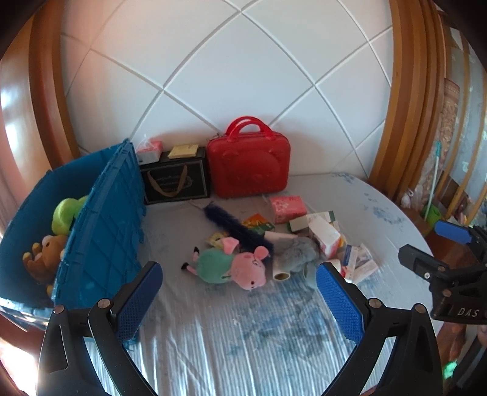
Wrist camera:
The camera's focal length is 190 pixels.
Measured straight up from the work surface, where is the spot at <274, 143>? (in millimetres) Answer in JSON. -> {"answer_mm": 224}
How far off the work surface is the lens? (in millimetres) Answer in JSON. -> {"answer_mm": 464}
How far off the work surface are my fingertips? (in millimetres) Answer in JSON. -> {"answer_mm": 352}
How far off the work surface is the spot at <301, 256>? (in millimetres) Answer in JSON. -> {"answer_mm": 92}
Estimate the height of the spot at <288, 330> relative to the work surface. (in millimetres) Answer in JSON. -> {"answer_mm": 0}
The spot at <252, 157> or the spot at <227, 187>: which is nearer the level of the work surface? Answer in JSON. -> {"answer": "spot at <227, 187>"}
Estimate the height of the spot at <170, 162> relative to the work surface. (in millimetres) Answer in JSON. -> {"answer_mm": 177}
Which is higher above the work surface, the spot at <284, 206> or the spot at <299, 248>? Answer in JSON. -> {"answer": "spot at <299, 248>"}
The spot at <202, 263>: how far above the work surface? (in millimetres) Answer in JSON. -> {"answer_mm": 67}
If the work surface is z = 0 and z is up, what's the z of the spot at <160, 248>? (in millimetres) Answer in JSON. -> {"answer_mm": 0}
